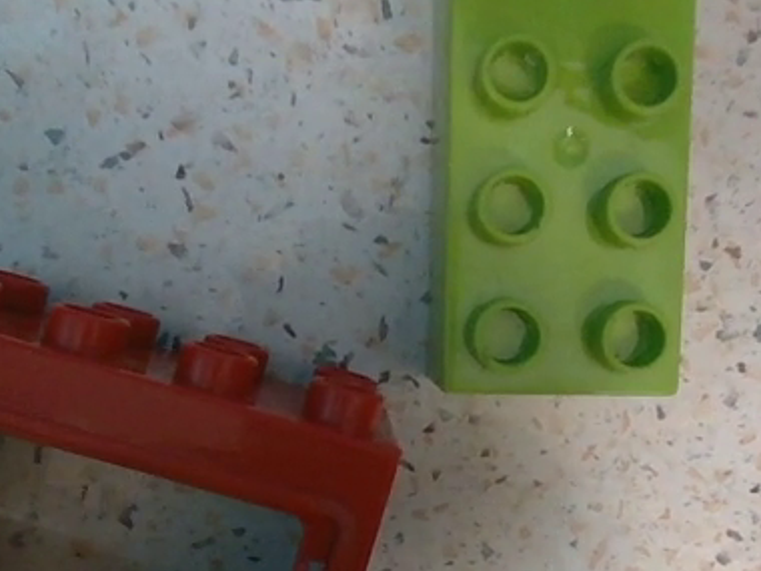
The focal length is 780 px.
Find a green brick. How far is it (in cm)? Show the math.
Position in the image: (565, 25)
Edges: (437, 138), (687, 148)
Span in the image = √((687 - 437)² + (148 - 138)²) = 250 px
Real span ≈ 3.2 cm
Depth = focal length · real span / span in the image = 780 · 3.2 / 250 = 10.0 cm
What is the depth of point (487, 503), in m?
0.122
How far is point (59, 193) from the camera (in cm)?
11.4
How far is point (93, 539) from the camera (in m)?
0.119
